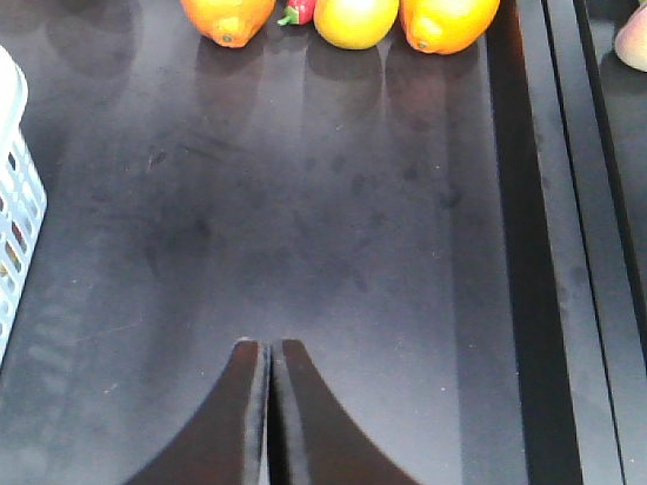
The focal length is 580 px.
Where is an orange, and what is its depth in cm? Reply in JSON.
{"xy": [227, 5], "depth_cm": 53.4}
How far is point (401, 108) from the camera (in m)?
0.562
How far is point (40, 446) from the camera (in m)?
0.402
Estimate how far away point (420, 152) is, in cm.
53.8
